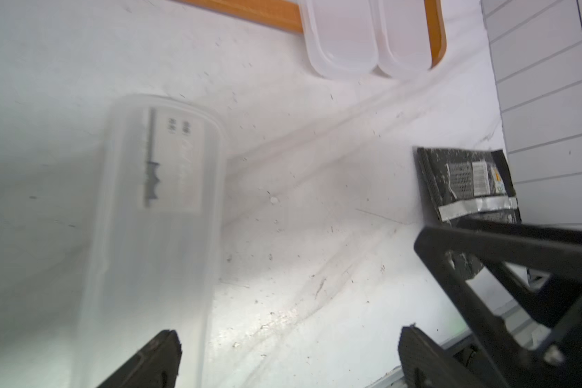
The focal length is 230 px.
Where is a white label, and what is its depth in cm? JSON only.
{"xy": [480, 173], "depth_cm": 33.4}
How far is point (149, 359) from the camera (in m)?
0.073
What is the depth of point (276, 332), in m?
0.199
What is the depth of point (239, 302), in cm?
18.7
